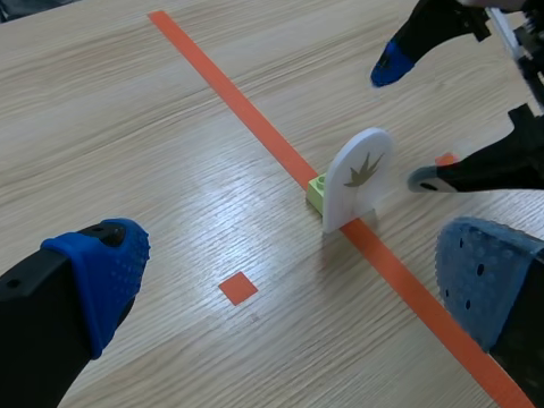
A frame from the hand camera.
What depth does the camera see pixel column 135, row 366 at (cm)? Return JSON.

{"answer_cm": 27.0}

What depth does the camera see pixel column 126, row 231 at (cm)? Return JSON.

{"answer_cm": 10.7}

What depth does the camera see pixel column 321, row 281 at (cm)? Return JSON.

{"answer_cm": 31.1}

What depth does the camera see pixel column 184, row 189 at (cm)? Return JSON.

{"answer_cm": 34.6}

